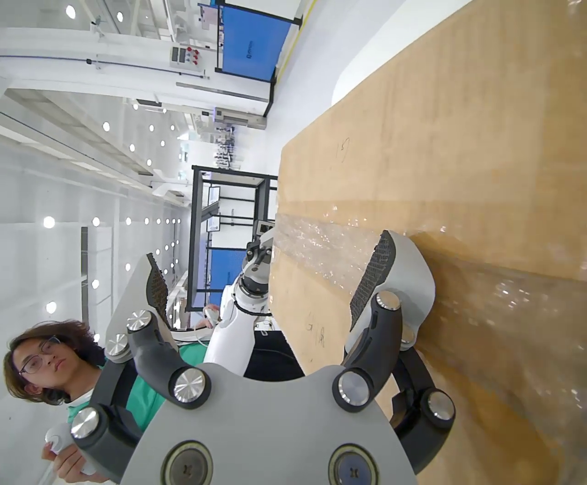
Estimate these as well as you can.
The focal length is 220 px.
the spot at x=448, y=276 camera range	9.3 cm
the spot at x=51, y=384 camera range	63.6 cm
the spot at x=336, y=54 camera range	190.6 cm
